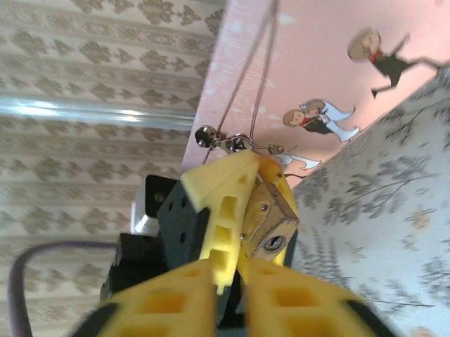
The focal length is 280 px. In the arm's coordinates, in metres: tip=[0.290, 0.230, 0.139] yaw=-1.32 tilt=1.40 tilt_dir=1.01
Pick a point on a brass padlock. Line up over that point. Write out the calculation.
Brass padlock: at (271, 219)
Spot straight below the gripper: right of the picture
Gap right in the picture ≈ -0.007 m
Gap up in the picture ≈ 0.020 m
Picture right, in the arm's axes = (cos(yaw), sin(yaw)) = (cos(-1.32), sin(-1.32)) = (0.248, -0.969)
Picture up, in the arm's axes = (-sin(yaw), cos(yaw)) = (0.969, 0.248)
Move = gap right · picture right + gap up · picture up = -0.007 · (0.248, -0.969) + 0.020 · (0.969, 0.248) = (0.018, 0.012) m
Target = tip + move = (0.290, 0.230) + (0.018, 0.012) = (0.308, 0.242) m
Length of the move = √(0.018² + 0.012²) = 0.022 m
Lined up already (within 0.02 m)? 0.022 ≥ 0.02, so no
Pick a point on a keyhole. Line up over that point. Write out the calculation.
Keyhole: at (275, 242)
Spot straight below the gripper: right of the picture
Gap right in the picture ≈ -0.012 m
Gap up in the picture ≈ 0.011 m
Picture right, in the arm's axes = (cos(yaw), sin(yaw)) = (cos(-1.32), sin(-1.32)) = (0.248, -0.969)
Picture up, in the arm's axes = (-sin(yaw), cos(yaw)) = (0.969, 0.248)
Move = gap right · picture right + gap up · picture up = -0.012 · (0.248, -0.969) + 0.011 · (0.969, 0.248) = (0.008, 0.014) m
Target = tip + move = (0.290, 0.230) + (0.008, 0.014) = (0.298, 0.244) m
Length of the move = √(0.008² + 0.014²) = 0.016 m
Lined up already (within 0.02 m)? 0.016 < 0.02, so yes
